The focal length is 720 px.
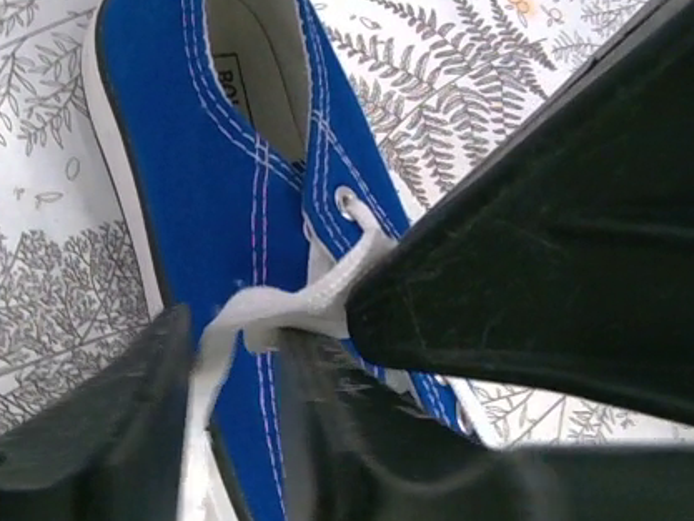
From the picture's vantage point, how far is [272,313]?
0.433ft

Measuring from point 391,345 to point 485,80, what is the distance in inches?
9.05

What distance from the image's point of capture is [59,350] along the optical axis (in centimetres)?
19.9

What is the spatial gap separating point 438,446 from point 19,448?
44 mm

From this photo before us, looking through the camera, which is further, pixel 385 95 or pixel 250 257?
pixel 385 95

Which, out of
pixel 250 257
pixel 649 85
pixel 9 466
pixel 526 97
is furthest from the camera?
pixel 526 97

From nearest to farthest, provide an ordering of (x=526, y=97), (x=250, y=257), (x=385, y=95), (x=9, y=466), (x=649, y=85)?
(x=9, y=466)
(x=649, y=85)
(x=250, y=257)
(x=385, y=95)
(x=526, y=97)

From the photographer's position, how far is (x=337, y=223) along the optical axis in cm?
17.9

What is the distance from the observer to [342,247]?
0.176 m

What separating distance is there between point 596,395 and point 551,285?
16 millimetres

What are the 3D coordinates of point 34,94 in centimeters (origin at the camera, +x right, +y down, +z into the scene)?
(-10.0, -5.3, 21.6)

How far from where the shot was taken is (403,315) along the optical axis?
0.353 ft

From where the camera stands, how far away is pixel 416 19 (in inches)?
12.09

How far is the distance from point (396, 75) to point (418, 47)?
20 millimetres

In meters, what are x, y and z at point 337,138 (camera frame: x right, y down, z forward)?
(-0.003, -0.033, 0.192)

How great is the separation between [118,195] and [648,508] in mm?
197

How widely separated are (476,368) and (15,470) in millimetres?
66

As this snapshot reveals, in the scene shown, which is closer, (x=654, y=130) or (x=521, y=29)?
(x=654, y=130)

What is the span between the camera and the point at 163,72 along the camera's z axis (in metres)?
0.183

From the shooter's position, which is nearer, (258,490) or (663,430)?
(258,490)

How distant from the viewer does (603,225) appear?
94 millimetres

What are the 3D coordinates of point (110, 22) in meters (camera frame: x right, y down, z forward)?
(-0.070, -0.070, 0.201)

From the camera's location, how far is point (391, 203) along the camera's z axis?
0.685 ft
